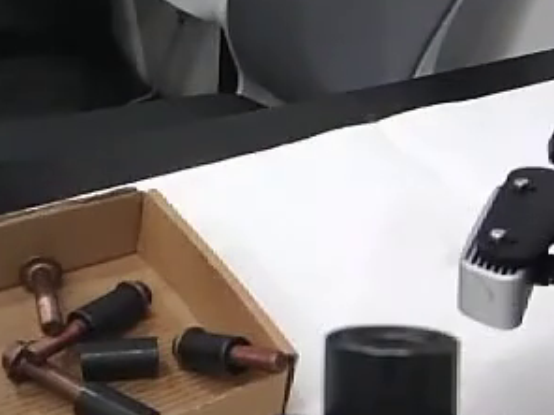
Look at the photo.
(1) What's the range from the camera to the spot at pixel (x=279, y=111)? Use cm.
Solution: Around 67.8 cm.
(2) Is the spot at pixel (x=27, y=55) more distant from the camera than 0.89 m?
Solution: yes
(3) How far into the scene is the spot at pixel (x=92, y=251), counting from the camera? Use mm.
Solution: About 505 mm from the camera.
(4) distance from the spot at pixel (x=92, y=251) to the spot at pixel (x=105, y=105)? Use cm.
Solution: Somewhere around 160.2 cm.
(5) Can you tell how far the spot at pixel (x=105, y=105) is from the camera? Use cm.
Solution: Maybe 206.5 cm.
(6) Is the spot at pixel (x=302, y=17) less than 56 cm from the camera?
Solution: no
